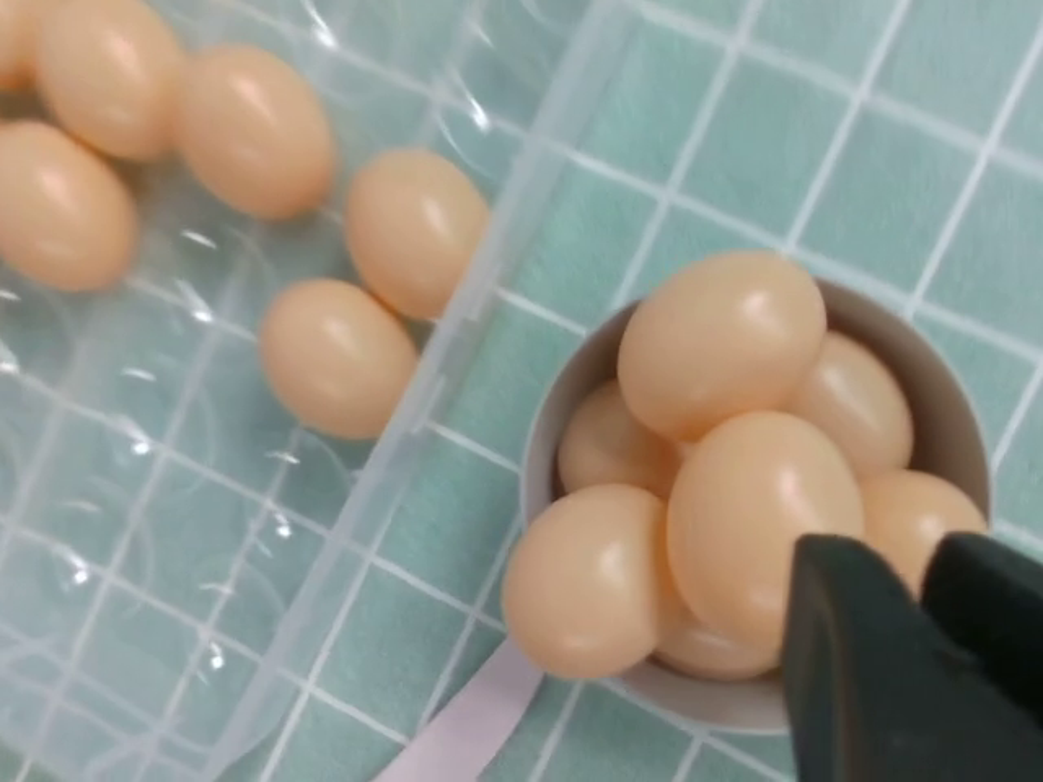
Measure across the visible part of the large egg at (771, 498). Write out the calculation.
True size ~ 4.7 cm
Edge pixels: (692, 610), (819, 432)
Apparent size = sqrt((819 - 692)**2 + (610 - 432)**2) = 219 px
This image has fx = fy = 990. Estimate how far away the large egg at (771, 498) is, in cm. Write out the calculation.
Distance = focal length * true size / apparent size = 990 * 4.7 / 219 = 21.2 cm
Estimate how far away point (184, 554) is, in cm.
32.8
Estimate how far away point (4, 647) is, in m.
0.343
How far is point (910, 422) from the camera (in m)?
0.263
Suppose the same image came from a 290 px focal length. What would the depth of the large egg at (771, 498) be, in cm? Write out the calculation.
Distance = focal length * true size / apparent size = 290 * 4.7 / 219 = 6.2 cm
